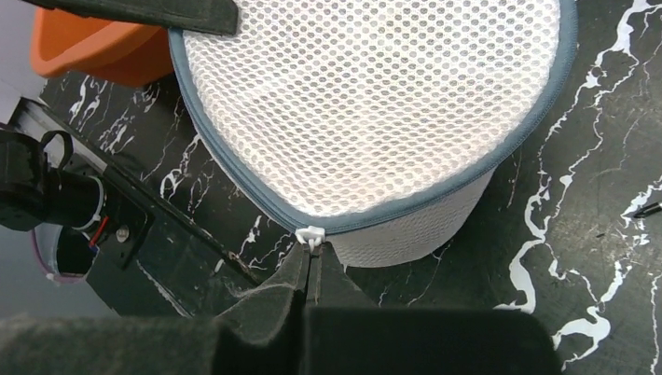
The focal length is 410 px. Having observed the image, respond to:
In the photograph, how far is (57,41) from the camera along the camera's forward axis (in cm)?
45.2

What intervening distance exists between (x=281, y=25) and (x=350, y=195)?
8.0 centimetres

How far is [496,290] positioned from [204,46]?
0.738 feet

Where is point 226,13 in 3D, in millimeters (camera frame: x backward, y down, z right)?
(-172, -73, -44)

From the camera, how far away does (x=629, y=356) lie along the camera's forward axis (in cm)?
22.1

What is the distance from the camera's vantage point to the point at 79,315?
0.461 metres

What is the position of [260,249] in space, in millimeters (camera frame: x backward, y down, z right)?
(-361, 56, -63)

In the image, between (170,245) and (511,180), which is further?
(170,245)

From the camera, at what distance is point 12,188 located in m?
0.373

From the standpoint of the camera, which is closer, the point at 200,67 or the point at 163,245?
the point at 200,67

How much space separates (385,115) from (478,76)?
0.034 metres

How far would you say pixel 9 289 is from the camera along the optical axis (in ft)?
1.794

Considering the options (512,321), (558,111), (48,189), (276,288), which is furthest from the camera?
(48,189)

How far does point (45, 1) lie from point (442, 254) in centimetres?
25.8

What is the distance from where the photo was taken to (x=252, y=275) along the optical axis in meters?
0.359

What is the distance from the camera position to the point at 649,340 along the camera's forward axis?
219mm

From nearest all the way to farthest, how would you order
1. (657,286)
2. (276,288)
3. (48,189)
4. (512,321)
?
(512,321), (276,288), (657,286), (48,189)

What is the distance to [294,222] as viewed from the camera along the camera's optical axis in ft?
0.457

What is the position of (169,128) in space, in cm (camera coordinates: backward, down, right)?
(-46.5, -6.8, -18.5)

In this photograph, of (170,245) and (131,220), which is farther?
(131,220)

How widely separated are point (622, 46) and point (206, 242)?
37.3cm

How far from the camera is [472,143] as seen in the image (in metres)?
0.136

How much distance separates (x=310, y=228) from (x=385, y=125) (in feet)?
0.150
